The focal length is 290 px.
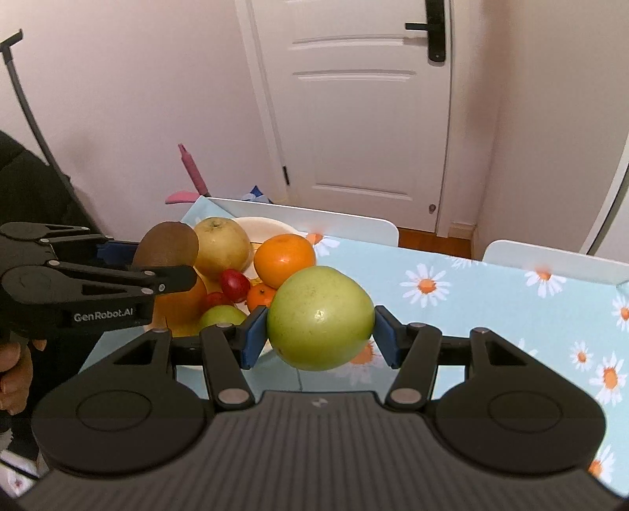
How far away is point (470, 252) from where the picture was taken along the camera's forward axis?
1.295 m

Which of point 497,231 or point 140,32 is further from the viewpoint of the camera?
point 497,231

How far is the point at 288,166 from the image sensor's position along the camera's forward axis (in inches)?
55.77

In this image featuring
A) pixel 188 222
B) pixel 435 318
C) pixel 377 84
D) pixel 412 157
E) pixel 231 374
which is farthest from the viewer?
pixel 412 157

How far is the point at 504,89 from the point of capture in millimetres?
750

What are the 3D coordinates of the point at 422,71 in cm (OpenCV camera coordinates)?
(37.2, -63.5, 87.5)

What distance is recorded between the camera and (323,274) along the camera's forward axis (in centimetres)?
13.0

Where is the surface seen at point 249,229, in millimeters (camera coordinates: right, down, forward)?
(-87, -23, 362)

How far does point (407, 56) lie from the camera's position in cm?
85.2

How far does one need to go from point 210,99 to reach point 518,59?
1.039 metres

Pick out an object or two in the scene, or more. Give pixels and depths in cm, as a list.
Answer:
- round green apple (320,318): 11.6 cm
- bowl (267,226): 35.2 cm

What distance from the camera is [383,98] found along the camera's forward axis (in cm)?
100.8

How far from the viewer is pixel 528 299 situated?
10.27 inches

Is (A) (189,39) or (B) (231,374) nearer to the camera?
(B) (231,374)

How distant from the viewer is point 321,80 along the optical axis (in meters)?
1.039

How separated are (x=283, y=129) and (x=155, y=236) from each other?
3.947 ft

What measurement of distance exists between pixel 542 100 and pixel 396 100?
62.7 cm

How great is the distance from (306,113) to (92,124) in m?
0.862
